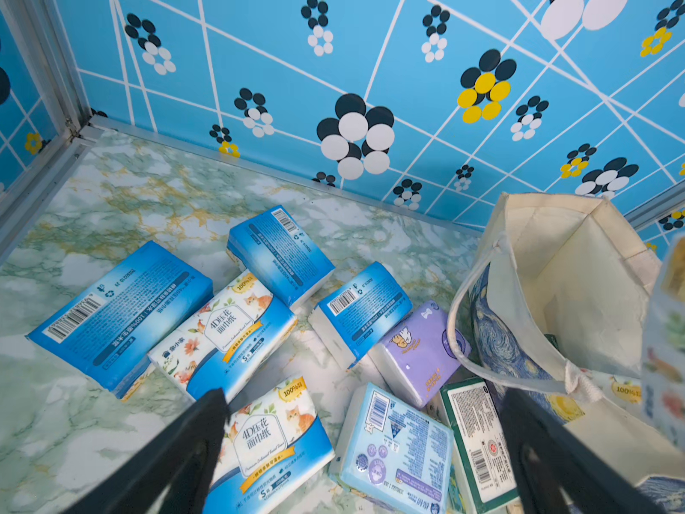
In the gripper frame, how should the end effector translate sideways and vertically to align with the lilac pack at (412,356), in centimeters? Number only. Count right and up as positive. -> (7.8, -24.0)
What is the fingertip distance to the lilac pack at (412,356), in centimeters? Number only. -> 34.9
